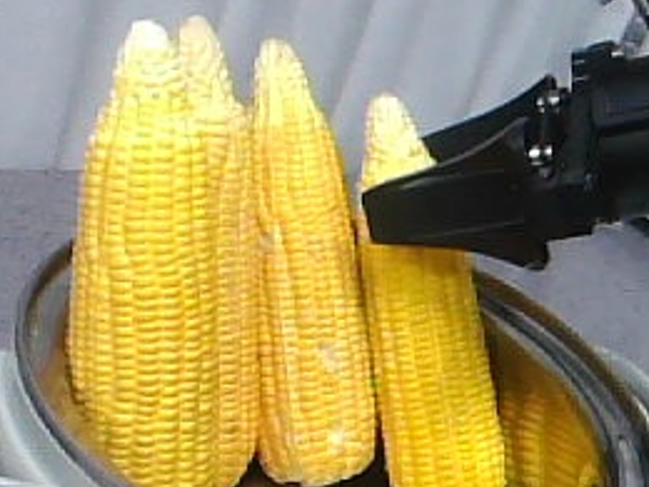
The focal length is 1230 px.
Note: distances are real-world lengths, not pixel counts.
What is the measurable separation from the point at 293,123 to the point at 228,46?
0.34m

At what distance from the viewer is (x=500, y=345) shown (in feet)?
1.74

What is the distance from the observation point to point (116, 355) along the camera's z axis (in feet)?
1.36

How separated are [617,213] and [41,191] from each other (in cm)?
44.9

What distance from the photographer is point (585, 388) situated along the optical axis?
49.7cm

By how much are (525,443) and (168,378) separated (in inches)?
6.80

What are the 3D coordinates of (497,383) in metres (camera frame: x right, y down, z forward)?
(0.075, 0.061, 0.531)

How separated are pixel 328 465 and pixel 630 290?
49.0cm

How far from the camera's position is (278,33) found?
883 millimetres

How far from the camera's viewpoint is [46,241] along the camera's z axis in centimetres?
75.4

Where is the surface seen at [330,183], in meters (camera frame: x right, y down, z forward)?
(0.003, -0.024, 0.506)

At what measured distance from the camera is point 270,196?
1.634ft

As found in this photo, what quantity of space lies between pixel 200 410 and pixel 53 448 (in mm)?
68

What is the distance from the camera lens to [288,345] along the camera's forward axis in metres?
0.49

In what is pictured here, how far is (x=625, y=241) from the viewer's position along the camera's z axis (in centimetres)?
100.5

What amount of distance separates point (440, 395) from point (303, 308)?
0.07 meters

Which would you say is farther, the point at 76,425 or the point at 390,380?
the point at 390,380

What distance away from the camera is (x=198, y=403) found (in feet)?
1.41

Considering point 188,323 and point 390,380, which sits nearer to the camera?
point 188,323

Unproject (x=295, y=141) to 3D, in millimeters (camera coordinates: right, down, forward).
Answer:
(-12, -41, 502)
